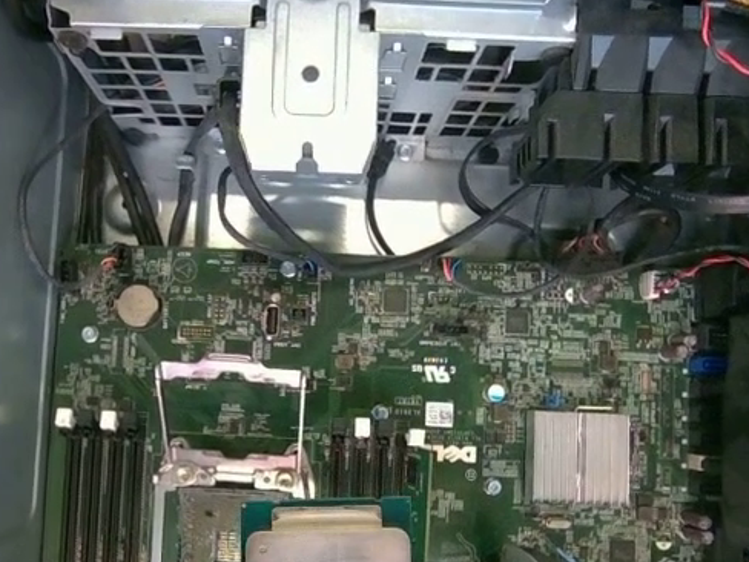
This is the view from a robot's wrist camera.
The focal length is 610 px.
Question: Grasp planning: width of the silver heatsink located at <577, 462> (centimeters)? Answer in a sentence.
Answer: Width-wise, the silver heatsink located at <577, 462> comes in at 4.6 cm.

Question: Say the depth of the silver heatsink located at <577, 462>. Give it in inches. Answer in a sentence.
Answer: The distance from the camera to the silver heatsink located at <577, 462> is 10.8 in.

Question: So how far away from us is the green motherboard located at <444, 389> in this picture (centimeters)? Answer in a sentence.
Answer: In this image, the depth of the green motherboard located at <444, 389> is roughly 28.8 cm.

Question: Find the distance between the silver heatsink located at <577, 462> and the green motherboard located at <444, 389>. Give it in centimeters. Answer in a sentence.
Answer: From the silver heatsink located at <577, 462> to the green motherboard located at <444, 389> it is 6.8 cm.

